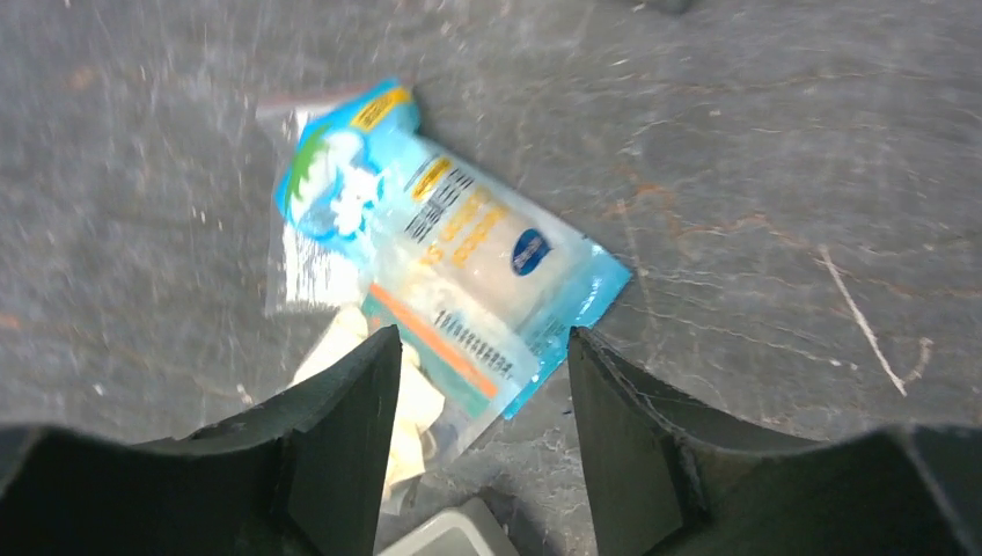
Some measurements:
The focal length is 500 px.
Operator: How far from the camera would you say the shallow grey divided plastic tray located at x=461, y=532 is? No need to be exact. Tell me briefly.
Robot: It's about 222 mm away.
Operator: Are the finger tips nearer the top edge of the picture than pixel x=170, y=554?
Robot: Yes.
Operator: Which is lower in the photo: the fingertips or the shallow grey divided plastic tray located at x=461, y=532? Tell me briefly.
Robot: The shallow grey divided plastic tray located at x=461, y=532 is lower in the photo.
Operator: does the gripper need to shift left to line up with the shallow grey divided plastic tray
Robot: yes
